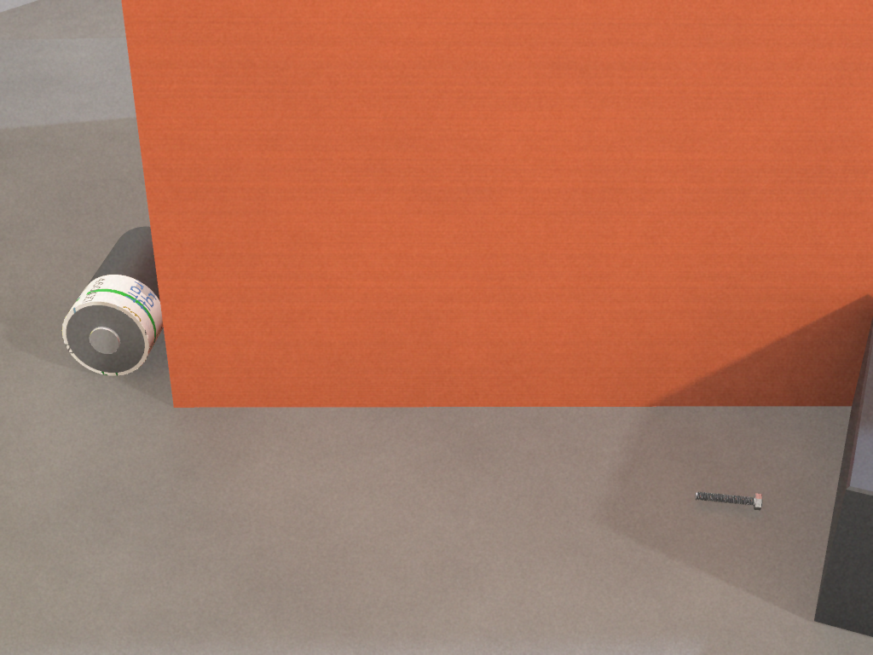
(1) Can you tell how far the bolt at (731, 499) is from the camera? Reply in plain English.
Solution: It's roughly 390 mm from the lens.
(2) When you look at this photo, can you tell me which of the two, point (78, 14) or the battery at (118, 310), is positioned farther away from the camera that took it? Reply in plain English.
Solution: Point (78, 14) is deeper.
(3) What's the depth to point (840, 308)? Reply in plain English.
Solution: I'd estimate 418 mm.
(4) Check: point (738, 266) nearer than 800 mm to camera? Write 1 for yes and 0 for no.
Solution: 1
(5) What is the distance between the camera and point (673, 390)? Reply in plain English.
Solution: The depth is 435 mm.
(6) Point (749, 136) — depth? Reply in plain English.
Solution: 384 mm or so.
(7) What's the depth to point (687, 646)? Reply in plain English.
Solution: Point (687, 646) sits about 339 mm away.
